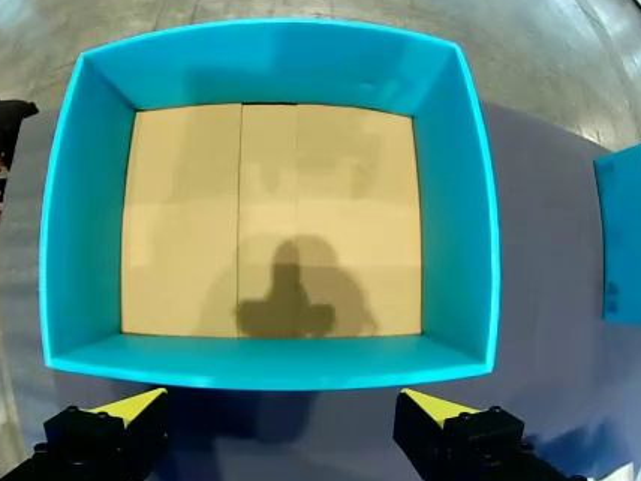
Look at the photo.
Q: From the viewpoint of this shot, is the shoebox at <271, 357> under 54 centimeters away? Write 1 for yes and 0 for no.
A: 1
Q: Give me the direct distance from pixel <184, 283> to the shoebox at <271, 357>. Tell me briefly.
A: 13.9 centimeters or so.
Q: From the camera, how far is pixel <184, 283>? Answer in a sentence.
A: It's roughly 32.3 centimeters from the lens.
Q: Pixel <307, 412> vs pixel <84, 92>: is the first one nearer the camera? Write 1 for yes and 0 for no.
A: 0
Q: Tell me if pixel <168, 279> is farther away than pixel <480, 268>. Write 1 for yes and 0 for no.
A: 1
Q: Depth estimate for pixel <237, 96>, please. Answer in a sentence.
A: It's roughly 34.1 centimeters from the lens.
